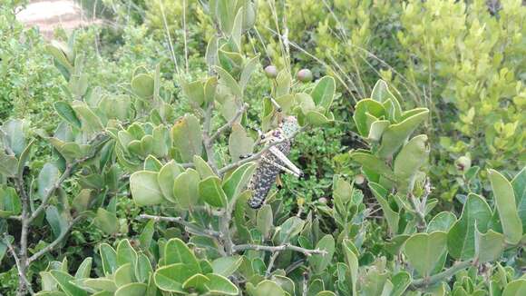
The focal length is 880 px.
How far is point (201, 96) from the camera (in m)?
0.635
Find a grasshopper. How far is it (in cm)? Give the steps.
Location: (273, 160)
Edge pixels: (254, 208), (291, 116)
Apparent size = √((291 - 254)² + (208 - 116)²) = 99 px
Physical size ≈ 7.1 cm
Distance = focal length × physical size / apparent size = 880 × 7.1 / 99 = 63.1 cm
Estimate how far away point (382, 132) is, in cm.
55.3
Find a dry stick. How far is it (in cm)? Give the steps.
Location: (280, 249)
Edge pixels: (234, 246), (326, 251)
Apparent size = √((326 - 234)² + (251 - 246)²) = 92 px
Physical size ≈ 6.4 cm
Distance = focal length × physical size / apparent size = 880 × 6.4 / 92 = 61.2 cm
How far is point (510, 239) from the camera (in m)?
0.544
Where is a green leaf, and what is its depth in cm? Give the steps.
Location: (506, 207)
Edge pixels: (494, 170), (517, 242)
Apparent size = √((517 - 494)² + (242 - 170)²) = 76 px
Physical size ≈ 4.6 cm
Distance = focal length × physical size / apparent size = 880 × 4.6 / 76 = 53.3 cm
